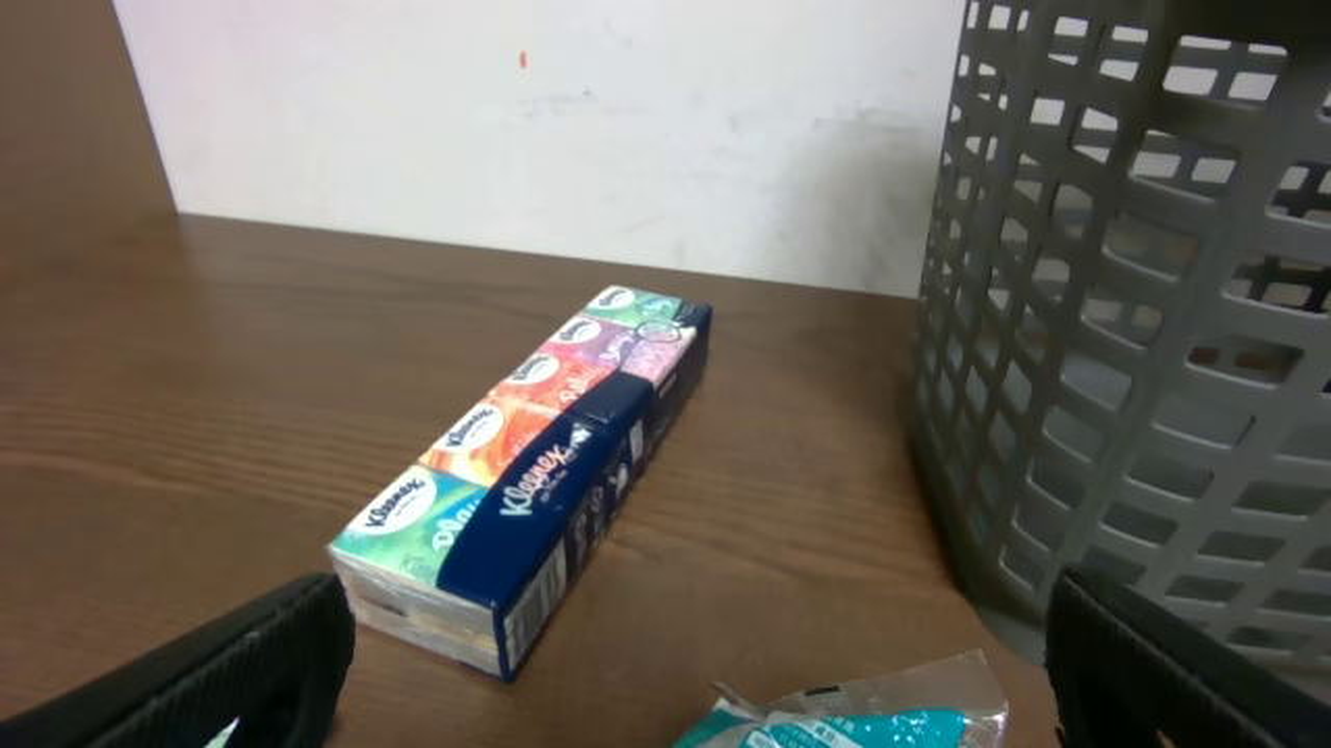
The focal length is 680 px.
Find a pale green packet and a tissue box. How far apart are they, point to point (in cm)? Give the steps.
Pale green packet: pixel (936, 705), depth ≈ 18.0 cm
Tissue box: pixel (460, 553), depth ≈ 25.0 cm
Gap across the image ≈ 15.1 cm
Depth gap = 25.0 - 18.0 = 7.0 cm
Total distance = √(gap across the image² + depth gap²) = √(15.1² + 7.0²) = 16.6 cm
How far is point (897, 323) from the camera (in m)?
0.564
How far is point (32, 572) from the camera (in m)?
0.290
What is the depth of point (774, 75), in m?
0.533
